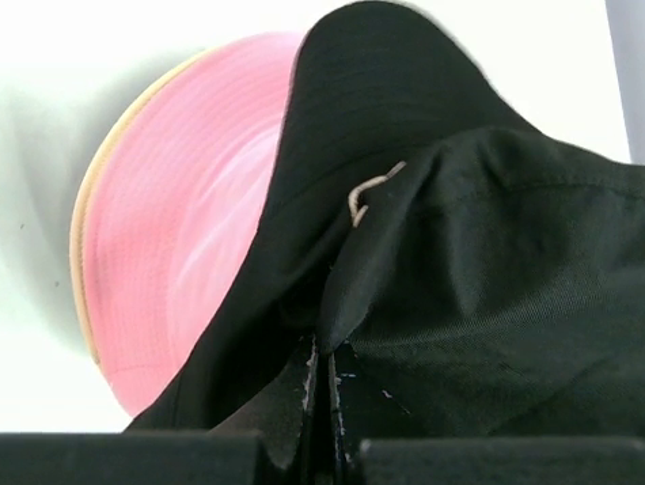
Query: How far is the black hat at pixel column 528, row 288 from where the picture was taken? Use mm.
Result: 158 mm.
Query: At what distance from the camera does the surface at column 357, row 152 appear? Use mm.
Result: 166 mm.
Query: So how far away from us is the surface at column 591, row 461 in this picture? Use mm.
Result: 32 mm.
Query: The surface at column 418, row 250 is less than 300 mm from camera, true? Write 1 for yes and 0 for no.
Result: 1
Query: If I'm looking through this camera, how far away is the surface at column 23, row 3? Use mm.
Result: 351 mm.
Query: Find the distance between the black hat at pixel column 528, row 288 and the surface at column 511, row 396. Use mm.
Result: 35 mm.
Query: What's the front-to-back distance from the surface at column 511, row 396 to the surface at column 41, row 381, relative to the camera? Use mm.
Result: 177 mm.
